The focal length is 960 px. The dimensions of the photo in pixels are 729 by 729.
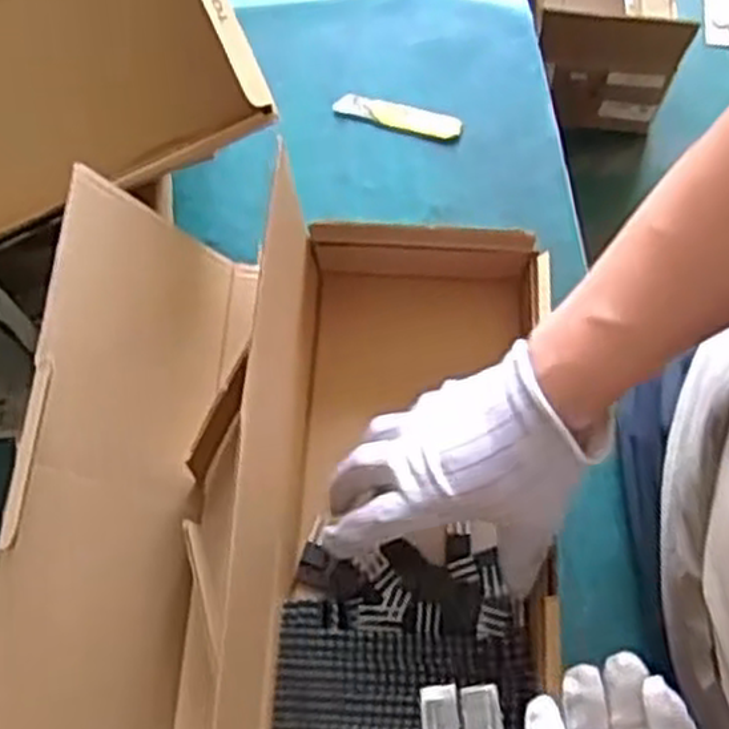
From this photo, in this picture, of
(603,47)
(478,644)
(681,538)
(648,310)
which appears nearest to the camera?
(648,310)

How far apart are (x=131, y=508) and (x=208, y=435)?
0.064 m

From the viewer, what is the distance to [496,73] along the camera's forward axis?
0.801m

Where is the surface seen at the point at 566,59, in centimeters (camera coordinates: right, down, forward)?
(29.9, -45.1, 136.7)

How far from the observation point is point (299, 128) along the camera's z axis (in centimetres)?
77.1

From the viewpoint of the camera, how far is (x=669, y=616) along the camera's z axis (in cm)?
54.1

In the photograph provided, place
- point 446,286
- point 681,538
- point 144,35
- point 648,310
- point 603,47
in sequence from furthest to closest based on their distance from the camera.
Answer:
point 603,47 → point 144,35 → point 446,286 → point 681,538 → point 648,310

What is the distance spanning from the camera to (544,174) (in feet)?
2.491

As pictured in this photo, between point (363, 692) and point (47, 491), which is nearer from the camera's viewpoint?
point (47, 491)

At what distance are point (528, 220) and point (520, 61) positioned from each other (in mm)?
159

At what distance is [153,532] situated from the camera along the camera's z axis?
1.898 feet

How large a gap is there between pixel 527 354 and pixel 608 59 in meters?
1.008

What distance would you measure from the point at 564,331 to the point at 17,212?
506 mm

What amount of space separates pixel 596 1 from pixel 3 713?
1.597 metres

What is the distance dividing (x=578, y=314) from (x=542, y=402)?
0.160 ft

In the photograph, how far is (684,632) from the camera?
0.525 metres

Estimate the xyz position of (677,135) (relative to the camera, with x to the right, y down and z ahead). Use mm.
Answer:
(540, -393, 1601)

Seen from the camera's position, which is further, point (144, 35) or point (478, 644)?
point (144, 35)

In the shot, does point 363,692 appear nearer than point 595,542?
Yes

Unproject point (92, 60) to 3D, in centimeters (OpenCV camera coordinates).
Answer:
(-21.4, -23.9, 73.6)

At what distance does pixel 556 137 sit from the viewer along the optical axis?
0.778 m

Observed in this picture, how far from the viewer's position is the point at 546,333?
0.509m

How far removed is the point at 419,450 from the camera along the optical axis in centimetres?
55.1
